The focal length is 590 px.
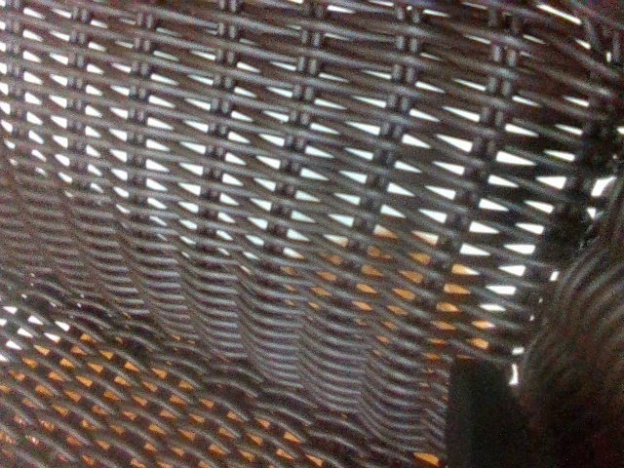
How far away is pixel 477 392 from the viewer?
0.106m

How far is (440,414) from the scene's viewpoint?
0.174m

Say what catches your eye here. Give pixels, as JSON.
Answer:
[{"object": "brown basket", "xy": [409, 283]}]

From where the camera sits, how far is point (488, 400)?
0.103 metres

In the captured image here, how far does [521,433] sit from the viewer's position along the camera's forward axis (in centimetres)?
9.4
